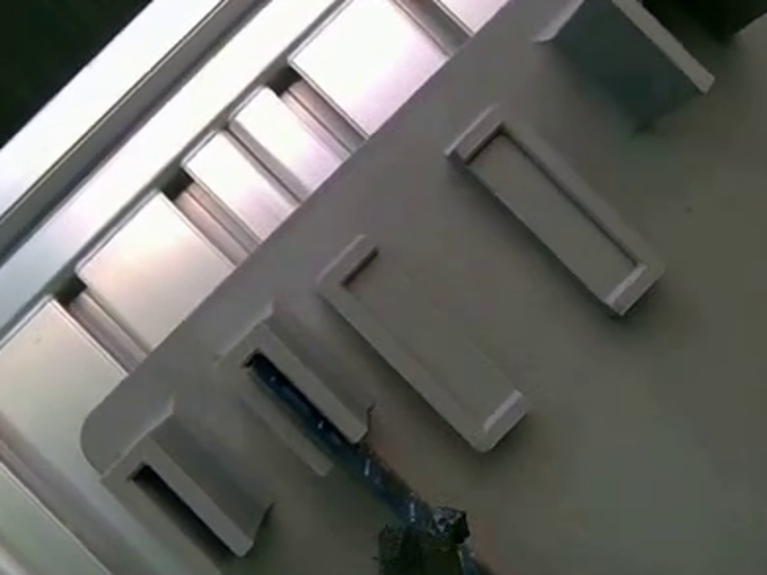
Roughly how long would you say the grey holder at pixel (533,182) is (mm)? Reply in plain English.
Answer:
I'd say 58 mm.
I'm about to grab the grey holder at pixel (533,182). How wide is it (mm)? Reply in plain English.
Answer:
18 mm or so.
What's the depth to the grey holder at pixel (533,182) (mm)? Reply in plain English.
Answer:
The depth is 191 mm.
